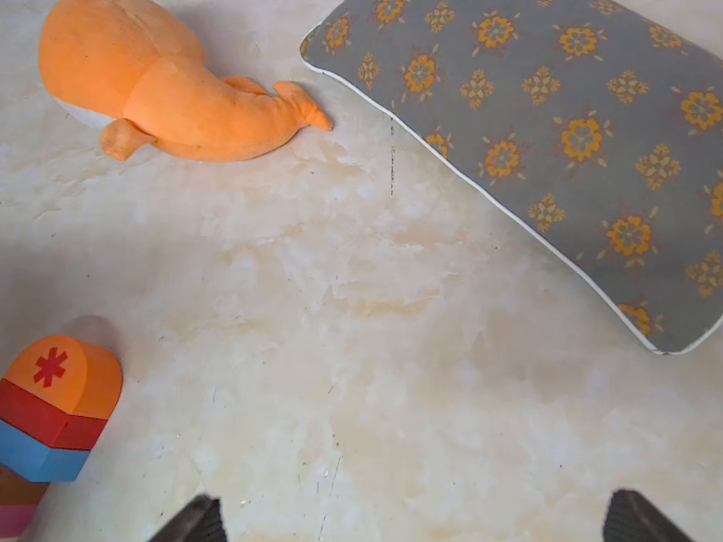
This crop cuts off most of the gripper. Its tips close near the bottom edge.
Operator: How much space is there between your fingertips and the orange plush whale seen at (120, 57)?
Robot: 38 centimetres
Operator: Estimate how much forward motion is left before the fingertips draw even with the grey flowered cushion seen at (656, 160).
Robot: 20 centimetres
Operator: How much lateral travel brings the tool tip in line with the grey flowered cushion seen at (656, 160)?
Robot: 14 centimetres to the right
